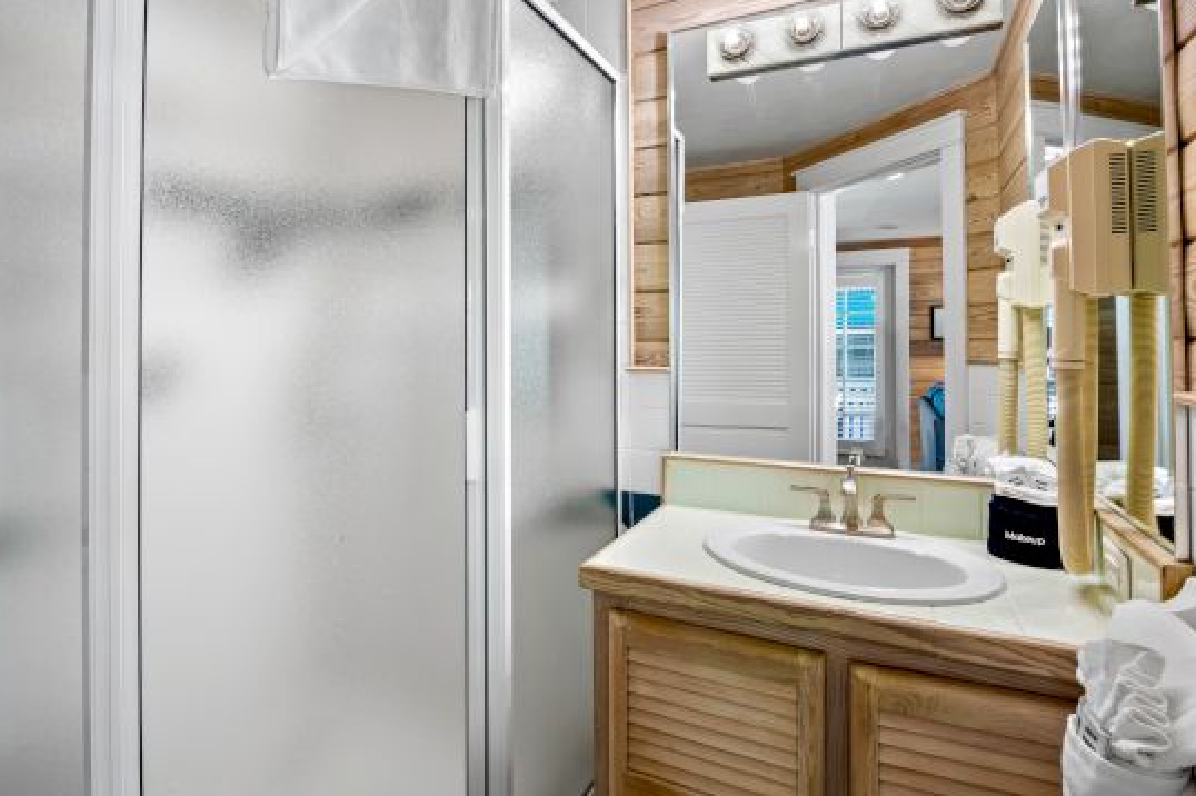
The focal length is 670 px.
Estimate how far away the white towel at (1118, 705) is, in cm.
70.0
